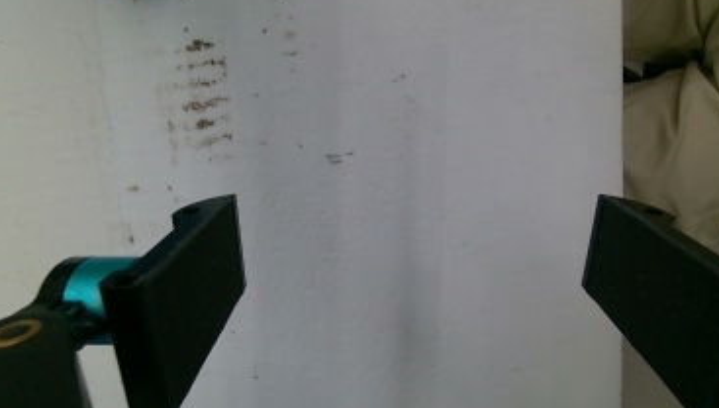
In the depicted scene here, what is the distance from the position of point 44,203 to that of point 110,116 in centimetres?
7.1

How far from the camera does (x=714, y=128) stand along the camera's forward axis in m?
0.329

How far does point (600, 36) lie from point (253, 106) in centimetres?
19.9

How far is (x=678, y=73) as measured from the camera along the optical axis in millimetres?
377

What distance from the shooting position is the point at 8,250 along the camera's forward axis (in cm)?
27.8

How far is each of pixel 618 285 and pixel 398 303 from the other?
172 millimetres

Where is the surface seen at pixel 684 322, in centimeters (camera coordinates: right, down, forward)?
(5.7, 2.1, 7.2)

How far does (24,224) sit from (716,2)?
53.8cm

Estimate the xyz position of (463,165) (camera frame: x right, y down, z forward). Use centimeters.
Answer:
(6.0, -2.2, 24.2)

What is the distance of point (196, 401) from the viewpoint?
10.78 inches

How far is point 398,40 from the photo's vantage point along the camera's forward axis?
240mm

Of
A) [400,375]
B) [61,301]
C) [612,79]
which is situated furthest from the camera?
[400,375]

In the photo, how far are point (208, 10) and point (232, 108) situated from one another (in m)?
0.058

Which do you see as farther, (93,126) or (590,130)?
(93,126)

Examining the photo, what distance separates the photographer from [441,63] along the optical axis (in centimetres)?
23.9

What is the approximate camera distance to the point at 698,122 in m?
0.333

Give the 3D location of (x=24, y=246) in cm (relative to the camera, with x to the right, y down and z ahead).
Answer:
(-21.3, 2.7, 27.7)

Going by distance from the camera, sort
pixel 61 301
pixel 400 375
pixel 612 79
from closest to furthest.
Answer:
pixel 61 301 < pixel 612 79 < pixel 400 375

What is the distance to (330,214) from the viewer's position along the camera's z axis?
253 mm

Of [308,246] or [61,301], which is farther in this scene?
[308,246]

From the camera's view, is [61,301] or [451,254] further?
[451,254]

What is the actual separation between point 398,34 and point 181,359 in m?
0.211

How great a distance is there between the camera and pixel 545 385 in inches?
9.79
